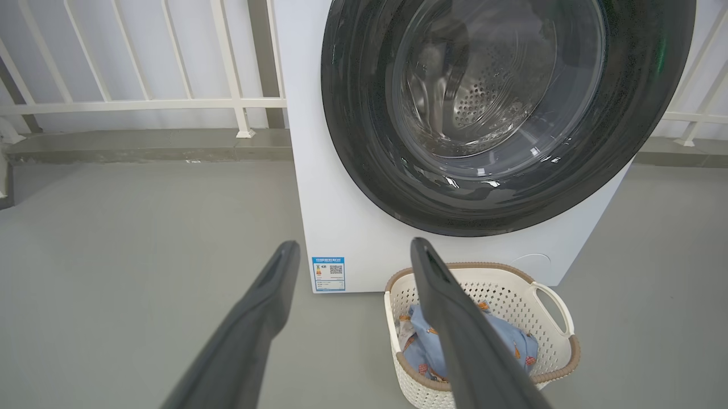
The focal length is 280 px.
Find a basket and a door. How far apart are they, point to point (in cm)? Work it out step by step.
Basket: pixel (546, 353), depth ~ 45.9 cm
Door: pixel (352, 142), depth ~ 39.8 cm
Offset across the image ~ 46.6 cm
Depth offset = 45.9 - 39.8 = 6.1 cm
Straight-line distance = sqrt(offset across the image**2 + depth offset**2) = sqrt(46.6**2 + 6.1**2) = 47.0 cm
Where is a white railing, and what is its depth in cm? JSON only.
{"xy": [141, 104], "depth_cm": 110.2}
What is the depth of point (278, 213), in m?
0.874
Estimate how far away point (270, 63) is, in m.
1.063
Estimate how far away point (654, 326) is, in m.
0.579
